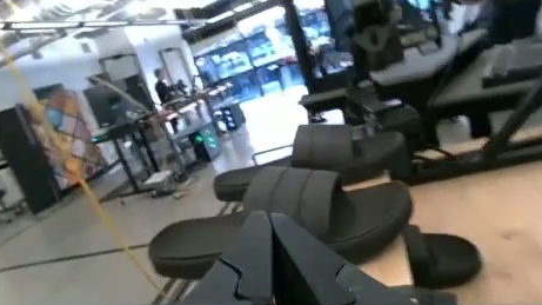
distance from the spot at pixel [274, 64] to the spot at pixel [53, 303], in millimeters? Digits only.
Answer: 4180
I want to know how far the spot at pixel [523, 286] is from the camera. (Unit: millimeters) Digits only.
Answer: 449
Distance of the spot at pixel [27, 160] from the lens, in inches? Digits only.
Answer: 207.8
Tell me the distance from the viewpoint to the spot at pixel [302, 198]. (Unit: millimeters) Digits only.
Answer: 320
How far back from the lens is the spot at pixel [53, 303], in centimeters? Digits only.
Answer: 271.4
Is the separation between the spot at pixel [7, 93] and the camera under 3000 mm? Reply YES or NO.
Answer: NO.
